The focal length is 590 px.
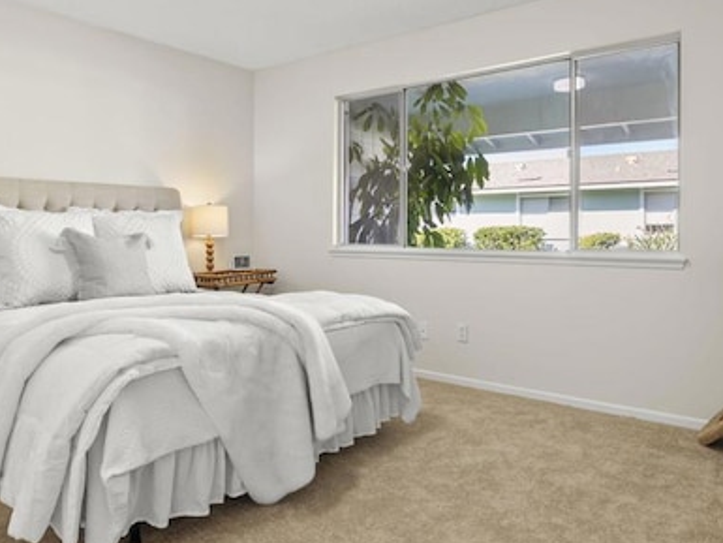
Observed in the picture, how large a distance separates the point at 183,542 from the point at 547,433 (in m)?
1.88

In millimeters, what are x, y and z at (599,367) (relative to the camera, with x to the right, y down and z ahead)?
(1375, 544, 3435)

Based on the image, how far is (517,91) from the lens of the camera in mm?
3836

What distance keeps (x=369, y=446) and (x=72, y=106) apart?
2984mm

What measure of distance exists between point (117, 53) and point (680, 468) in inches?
168

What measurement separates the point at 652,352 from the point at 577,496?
1245 millimetres

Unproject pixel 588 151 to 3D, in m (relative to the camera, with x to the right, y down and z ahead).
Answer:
(1.38, -0.74, 3.53)

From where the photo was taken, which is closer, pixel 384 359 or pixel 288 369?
pixel 288 369

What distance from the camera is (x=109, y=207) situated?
4.03 m

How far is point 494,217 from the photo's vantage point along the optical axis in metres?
3.99

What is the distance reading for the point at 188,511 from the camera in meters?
2.03

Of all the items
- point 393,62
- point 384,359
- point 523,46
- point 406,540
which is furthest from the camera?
point 393,62

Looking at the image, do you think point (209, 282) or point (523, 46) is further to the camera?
point (209, 282)

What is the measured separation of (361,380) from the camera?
2.77 m

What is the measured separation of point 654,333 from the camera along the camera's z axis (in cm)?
323

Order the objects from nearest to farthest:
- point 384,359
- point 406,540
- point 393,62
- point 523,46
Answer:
point 406,540 → point 384,359 → point 523,46 → point 393,62

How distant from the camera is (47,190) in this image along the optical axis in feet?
12.2

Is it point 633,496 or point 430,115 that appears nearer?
point 633,496

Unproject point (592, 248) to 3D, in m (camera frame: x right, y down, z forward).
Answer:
(1.39, -0.14, 3.54)

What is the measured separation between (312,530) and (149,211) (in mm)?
2850

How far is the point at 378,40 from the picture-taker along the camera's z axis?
4.33m

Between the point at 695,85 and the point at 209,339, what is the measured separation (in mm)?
2767

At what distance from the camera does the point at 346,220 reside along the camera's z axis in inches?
188
